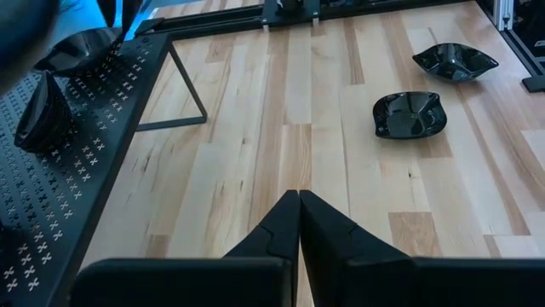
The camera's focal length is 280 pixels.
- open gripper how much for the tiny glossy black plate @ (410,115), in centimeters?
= 9
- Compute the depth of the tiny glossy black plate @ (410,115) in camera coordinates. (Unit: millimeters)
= 368
